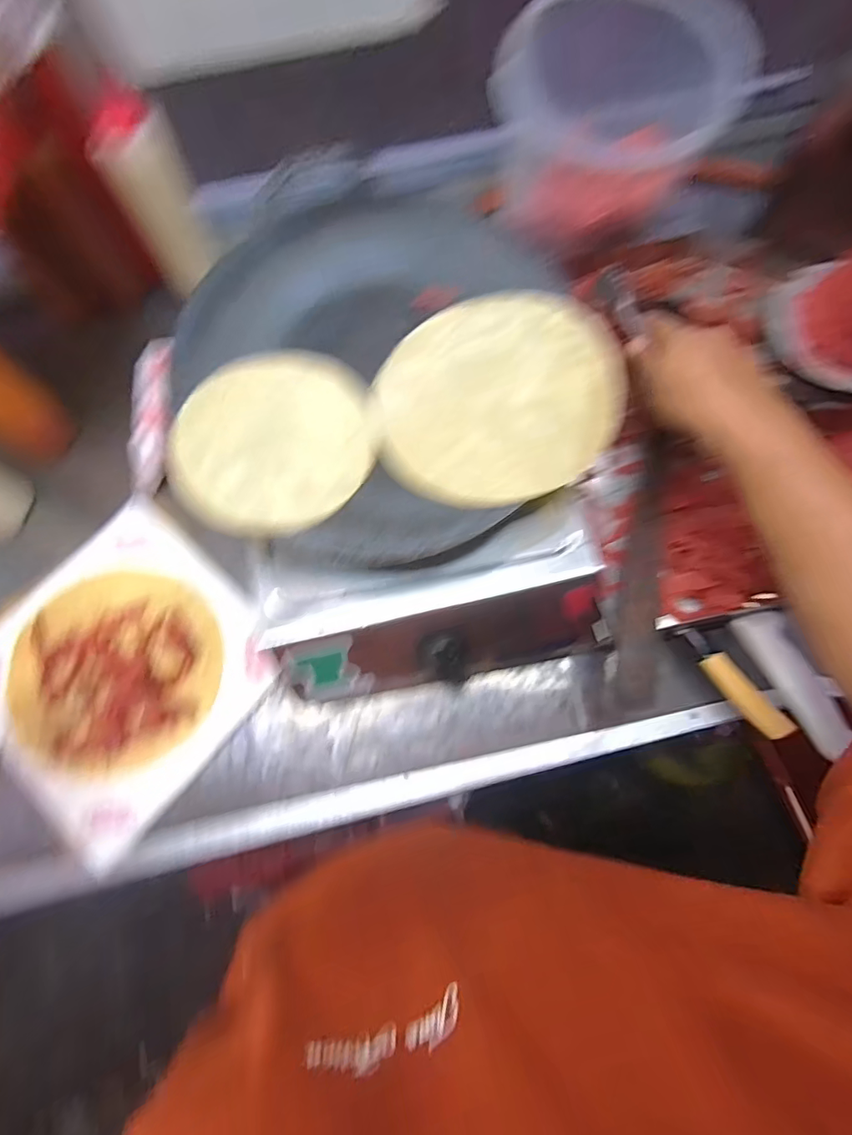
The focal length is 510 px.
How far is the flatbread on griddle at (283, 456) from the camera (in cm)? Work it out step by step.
Opposite edges: (165, 445), (375, 445)
True size ≈ 16.5 cm
Size in pixels = 375 − 165 = 210 px
Distance = focal length × true size / size in pixels = 510 × 16.5 / 210 = 40.1 cm
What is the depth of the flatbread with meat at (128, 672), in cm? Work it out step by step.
Opposite edges: (6, 675), (221, 675)
True size ≈ 21.2 cm
Size in pixels = 221 − 6 = 215 px
Distance = focal length × true size / size in pixels = 510 × 21.2 / 215 = 50.3 cm
